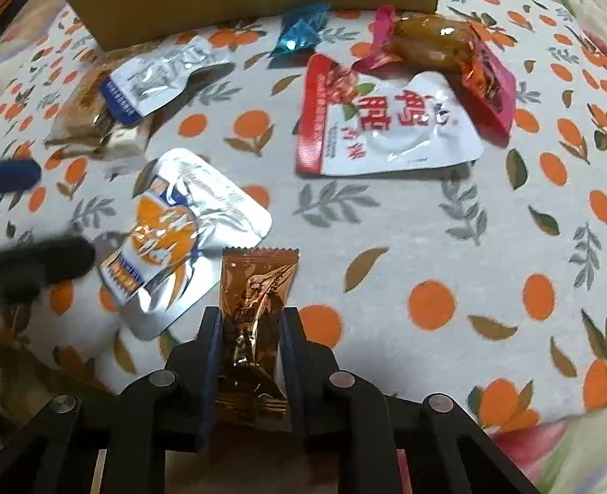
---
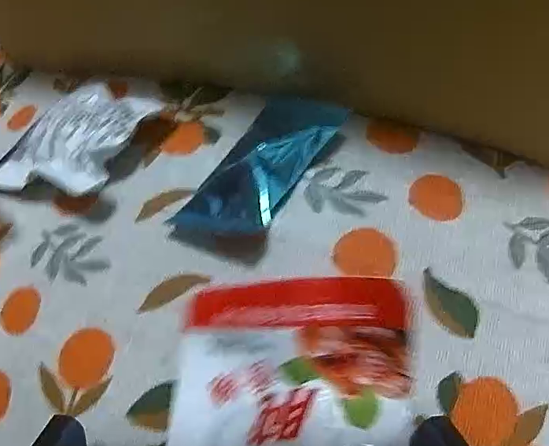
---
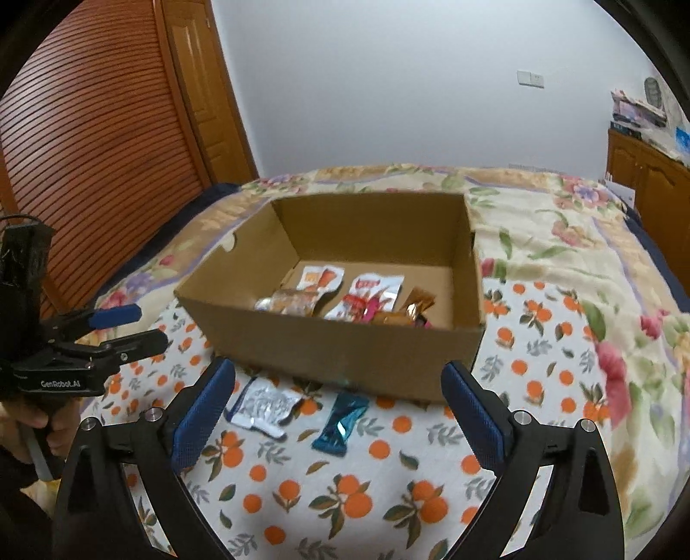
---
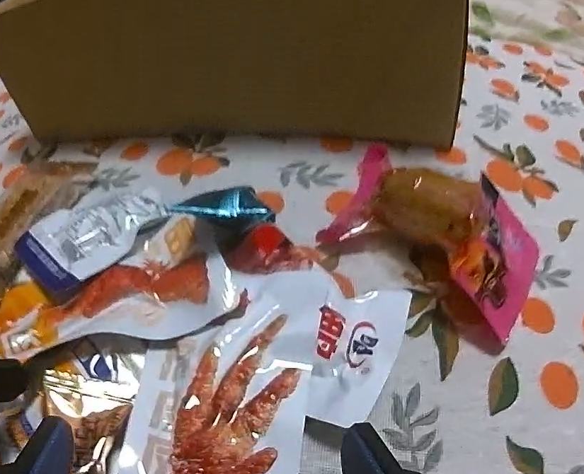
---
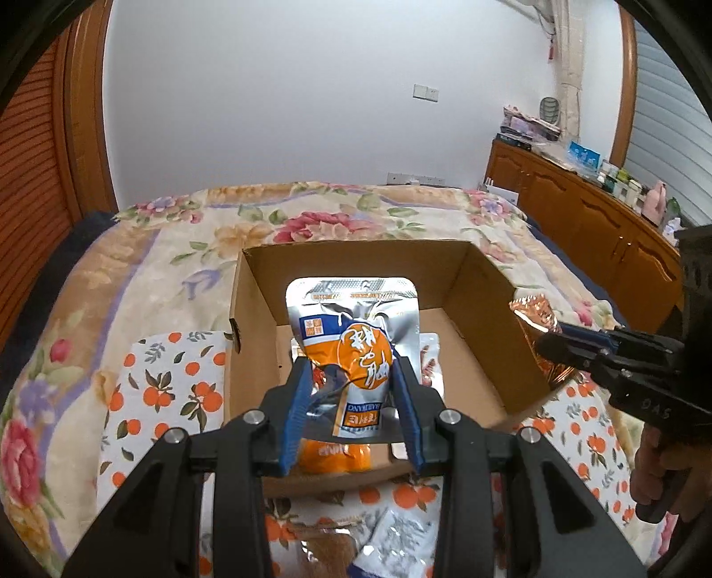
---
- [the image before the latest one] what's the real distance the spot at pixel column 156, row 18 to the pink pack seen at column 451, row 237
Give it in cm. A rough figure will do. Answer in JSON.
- {"result_cm": 19}
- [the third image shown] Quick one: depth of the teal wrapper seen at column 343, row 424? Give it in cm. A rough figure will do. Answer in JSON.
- {"result_cm": 23}
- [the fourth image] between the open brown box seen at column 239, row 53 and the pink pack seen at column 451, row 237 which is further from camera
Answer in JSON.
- {"result": "open brown box"}
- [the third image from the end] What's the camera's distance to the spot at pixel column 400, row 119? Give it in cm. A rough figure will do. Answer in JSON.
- {"result_cm": 136}
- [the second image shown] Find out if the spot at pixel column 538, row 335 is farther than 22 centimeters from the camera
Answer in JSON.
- {"result": false}
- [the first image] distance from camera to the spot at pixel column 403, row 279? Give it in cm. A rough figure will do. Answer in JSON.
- {"result_cm": 13}
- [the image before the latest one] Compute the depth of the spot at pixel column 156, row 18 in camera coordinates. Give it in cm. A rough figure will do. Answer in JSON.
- {"result_cm": 21}
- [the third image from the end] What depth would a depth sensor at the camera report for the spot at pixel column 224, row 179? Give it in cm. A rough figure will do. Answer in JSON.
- {"result_cm": 162}
